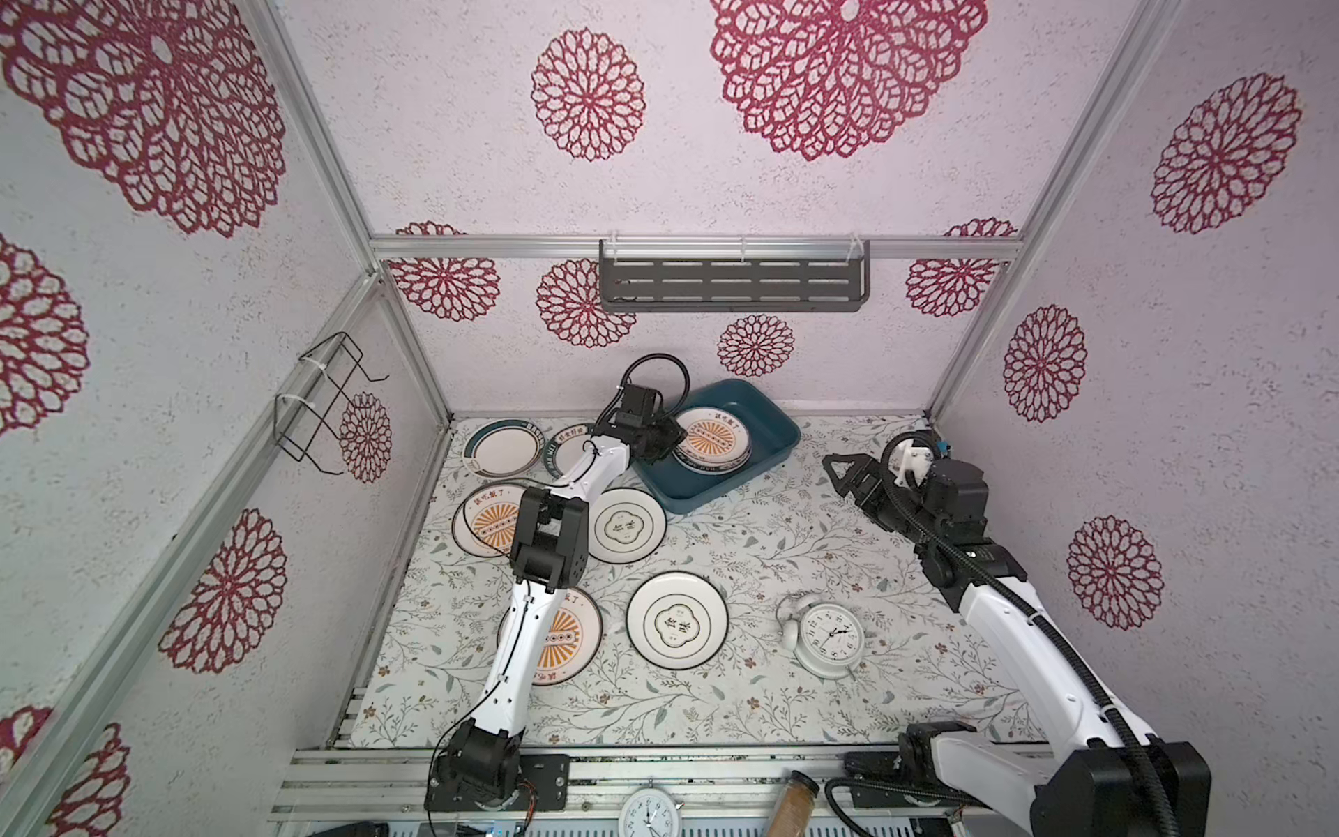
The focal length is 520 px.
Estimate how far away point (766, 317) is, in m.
1.107
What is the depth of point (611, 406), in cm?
93.0
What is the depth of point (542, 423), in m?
1.234
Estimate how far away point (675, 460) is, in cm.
112.2
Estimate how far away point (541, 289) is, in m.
1.039
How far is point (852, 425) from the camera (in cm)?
123.1
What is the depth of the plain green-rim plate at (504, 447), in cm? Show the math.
True size ~ 18.1 cm
Endpoints: (464, 447), (545, 447)
Apparent size = 545 - 464 = 81 px
Depth = focal length * true size / apparent size = 520 * 18.1 / 81 = 116.2 cm
